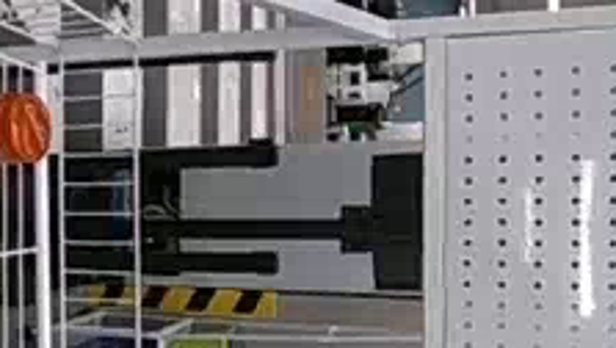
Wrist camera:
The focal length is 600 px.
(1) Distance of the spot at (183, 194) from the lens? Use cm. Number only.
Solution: 229.9
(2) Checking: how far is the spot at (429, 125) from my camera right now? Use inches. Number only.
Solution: 19.5
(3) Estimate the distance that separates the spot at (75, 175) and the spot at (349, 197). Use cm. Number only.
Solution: 96.6
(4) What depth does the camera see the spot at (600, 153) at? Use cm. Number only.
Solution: 48.1
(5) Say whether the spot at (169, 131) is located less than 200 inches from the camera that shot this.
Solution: Yes.
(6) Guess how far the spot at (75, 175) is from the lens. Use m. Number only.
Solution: 1.975
